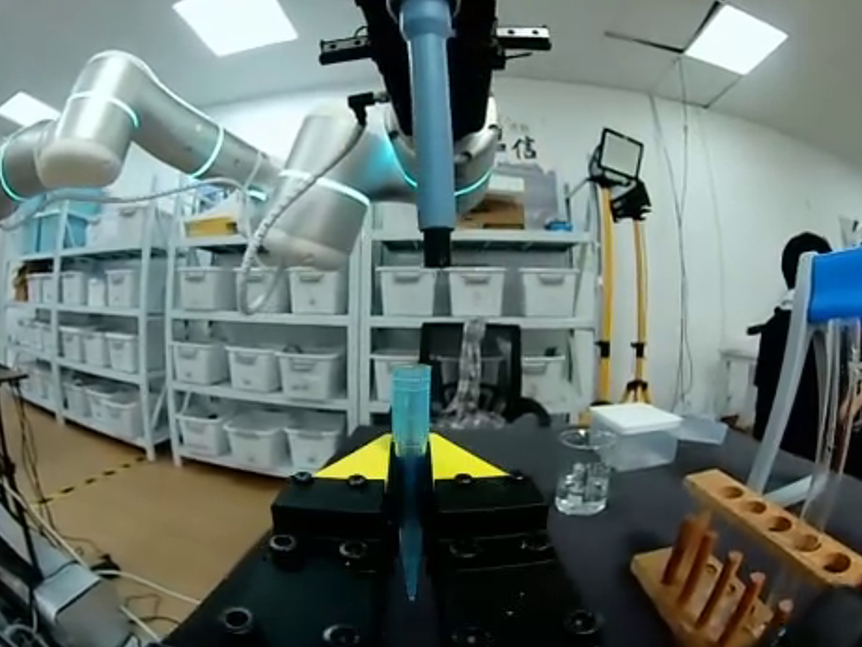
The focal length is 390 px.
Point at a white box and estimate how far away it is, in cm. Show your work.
Position in the image: (547, 288)
Edges: (548, 269), (548, 316)
Size in the image = 316 - 269 = 47 px
Real size ≈ 22.3 cm
Distance from the camera = focal length · real size / size in the image = 390 · 22.3 / 47 = 185.0 cm
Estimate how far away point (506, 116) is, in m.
2.388
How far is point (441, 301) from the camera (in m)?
1.926
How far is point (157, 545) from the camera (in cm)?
110.5
